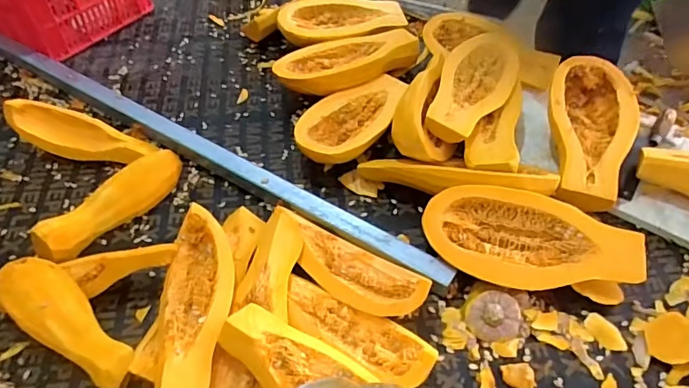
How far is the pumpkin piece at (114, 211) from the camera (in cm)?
91.0
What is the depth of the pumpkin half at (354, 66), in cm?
115.8
